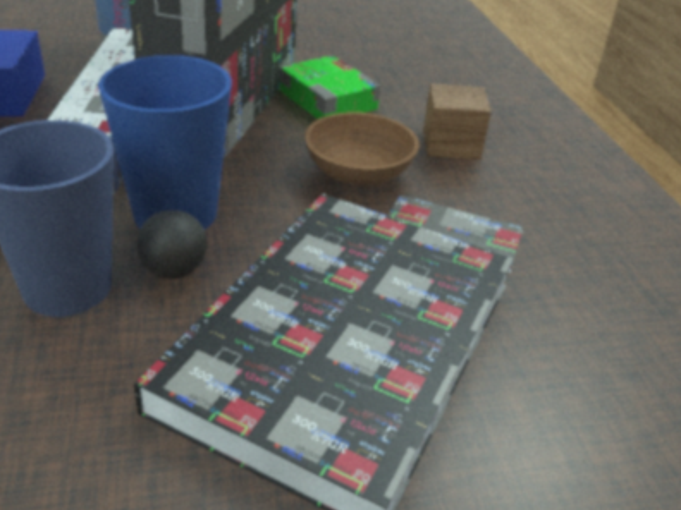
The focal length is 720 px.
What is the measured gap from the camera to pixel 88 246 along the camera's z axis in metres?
0.369

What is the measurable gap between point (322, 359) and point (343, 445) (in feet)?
0.163

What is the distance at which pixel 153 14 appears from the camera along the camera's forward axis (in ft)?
1.467

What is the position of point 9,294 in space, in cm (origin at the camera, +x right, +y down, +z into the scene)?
(-18.5, 2.2, 40.2)

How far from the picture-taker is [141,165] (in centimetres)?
41.3

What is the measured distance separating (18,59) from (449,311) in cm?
39.2

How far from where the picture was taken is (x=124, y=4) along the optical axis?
615 mm

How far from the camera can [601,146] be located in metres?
0.586

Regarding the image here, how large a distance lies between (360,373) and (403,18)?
0.551m

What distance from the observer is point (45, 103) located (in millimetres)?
580

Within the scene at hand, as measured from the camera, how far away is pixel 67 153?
1.276 feet

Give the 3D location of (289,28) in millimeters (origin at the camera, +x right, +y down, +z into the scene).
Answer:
(-44, -197, 617)

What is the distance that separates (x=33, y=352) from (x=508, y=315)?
0.847 feet

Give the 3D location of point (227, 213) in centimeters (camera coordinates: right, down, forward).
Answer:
(-7.5, -2.7, 47.7)

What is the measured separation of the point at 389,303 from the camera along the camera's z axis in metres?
0.387

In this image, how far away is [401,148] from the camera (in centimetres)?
53.3
